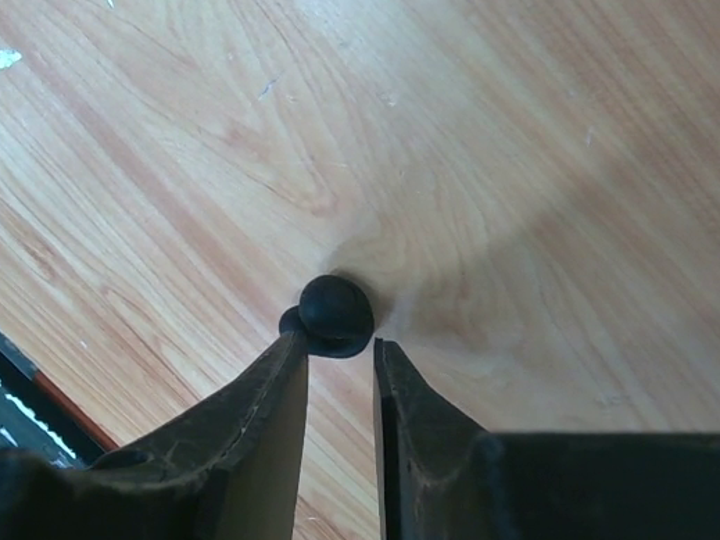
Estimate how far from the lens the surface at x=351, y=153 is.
About 136 millimetres
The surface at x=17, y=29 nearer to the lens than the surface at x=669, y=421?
No
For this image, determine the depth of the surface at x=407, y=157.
About 131 millimetres
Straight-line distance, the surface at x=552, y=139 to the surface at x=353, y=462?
About 122 millimetres
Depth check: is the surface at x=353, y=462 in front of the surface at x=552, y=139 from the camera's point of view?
No
